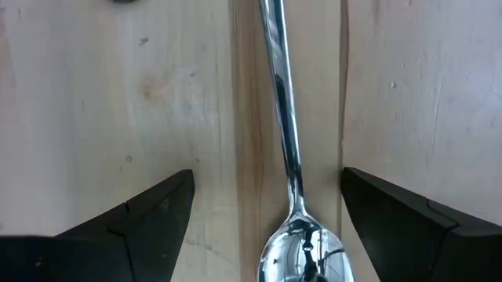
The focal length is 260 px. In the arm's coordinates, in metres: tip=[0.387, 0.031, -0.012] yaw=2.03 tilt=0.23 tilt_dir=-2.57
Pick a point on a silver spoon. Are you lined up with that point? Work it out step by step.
Silver spoon: pixel (292, 188)
Spot straight below the gripper: (274, 183)
Offset right in the image ≈ 0.007 m
Offset up in the image ≈ -0.001 m
Image right, in the arm's axes = (cos(yaw), sin(yaw)) = (cos(2.03), sin(2.03)) = (-0.443, 0.896)
Image up, in the arm's axes = (-sin(yaw), cos(yaw)) = (-0.896, -0.443)
Move = offset right × image right + offset up × image up = 0.007 × (-0.443, 0.896) + (-0.001) × (-0.896, -0.443) = (-0.002, 0.007) m
Goal = tip + move = (0.387, 0.031) + (-0.002, 0.007) = (0.385, 0.038) m
Distance to move = √((-0.002)² + 0.007²) = 0.007 m
Lined up (within 0.02 m)? 0.007 < 0.02, so yes
